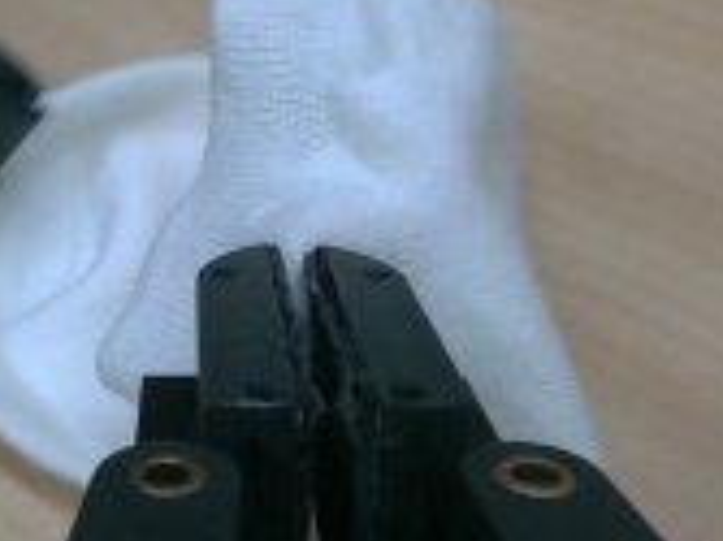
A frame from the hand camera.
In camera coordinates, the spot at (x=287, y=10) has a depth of 11.2 cm.
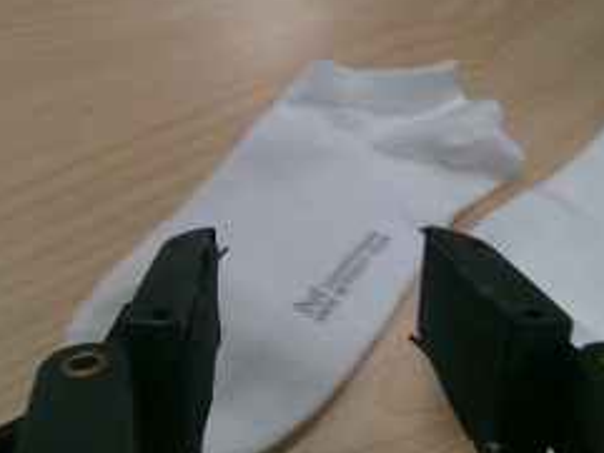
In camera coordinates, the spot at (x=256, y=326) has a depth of 17.0 cm.
